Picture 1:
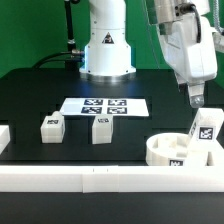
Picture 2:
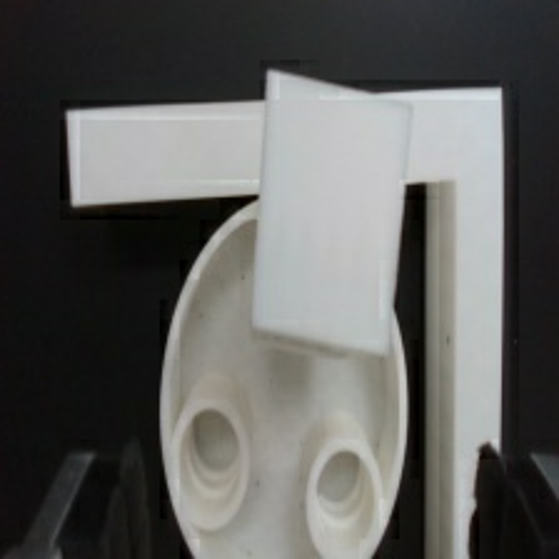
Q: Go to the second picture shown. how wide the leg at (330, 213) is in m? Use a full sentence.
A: From the image, the width of the leg at (330, 213) is estimated at 0.034 m.
